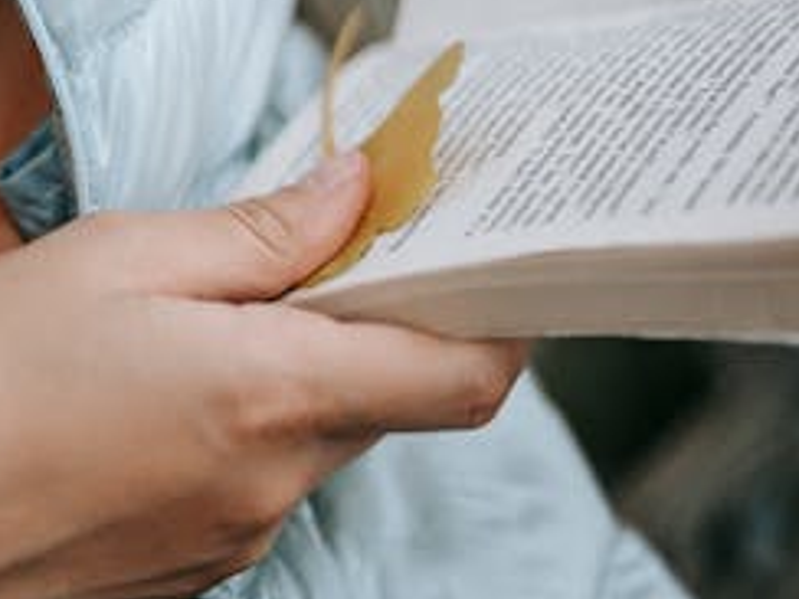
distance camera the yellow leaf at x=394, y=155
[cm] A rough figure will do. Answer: 70cm
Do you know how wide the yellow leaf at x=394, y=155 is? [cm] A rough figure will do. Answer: 2cm
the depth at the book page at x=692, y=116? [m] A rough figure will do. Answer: 0.65m
